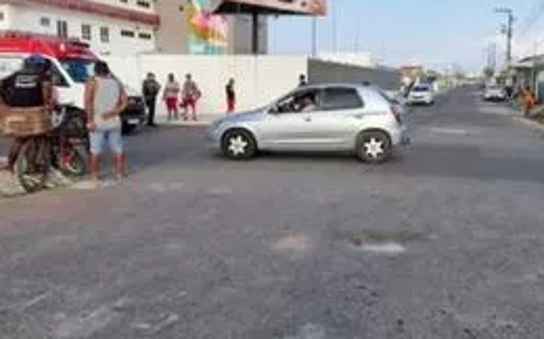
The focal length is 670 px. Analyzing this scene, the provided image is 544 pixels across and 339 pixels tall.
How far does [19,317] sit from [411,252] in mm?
3104

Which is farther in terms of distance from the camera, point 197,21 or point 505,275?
point 197,21

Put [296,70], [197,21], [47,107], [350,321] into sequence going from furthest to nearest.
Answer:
[197,21] > [296,70] > [47,107] > [350,321]

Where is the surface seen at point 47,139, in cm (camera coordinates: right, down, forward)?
(-302, -41, 980)

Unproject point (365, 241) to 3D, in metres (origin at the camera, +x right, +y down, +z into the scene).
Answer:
(0.89, 0.69, 6.23)

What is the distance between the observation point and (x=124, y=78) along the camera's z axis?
2934 centimetres

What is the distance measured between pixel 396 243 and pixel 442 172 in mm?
5135

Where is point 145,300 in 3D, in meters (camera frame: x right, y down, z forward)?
(-0.84, 0.90, 4.74)

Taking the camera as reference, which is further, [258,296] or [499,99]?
[499,99]

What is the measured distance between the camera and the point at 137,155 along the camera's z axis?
13.8 meters

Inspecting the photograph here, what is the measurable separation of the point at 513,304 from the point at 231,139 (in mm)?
9031

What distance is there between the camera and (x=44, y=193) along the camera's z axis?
9.37 metres

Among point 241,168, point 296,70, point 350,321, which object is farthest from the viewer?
point 296,70

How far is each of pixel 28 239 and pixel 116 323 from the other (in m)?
2.70

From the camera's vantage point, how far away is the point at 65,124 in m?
10.5

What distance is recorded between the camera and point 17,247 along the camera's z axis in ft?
20.8

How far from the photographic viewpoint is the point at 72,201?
8670 millimetres

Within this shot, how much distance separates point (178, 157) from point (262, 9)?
64.5ft

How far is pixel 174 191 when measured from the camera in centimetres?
935

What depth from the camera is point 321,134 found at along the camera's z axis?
40.6ft

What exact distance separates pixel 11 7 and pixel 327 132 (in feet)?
133

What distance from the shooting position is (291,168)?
11599mm

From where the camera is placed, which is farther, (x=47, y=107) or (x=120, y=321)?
(x=47, y=107)
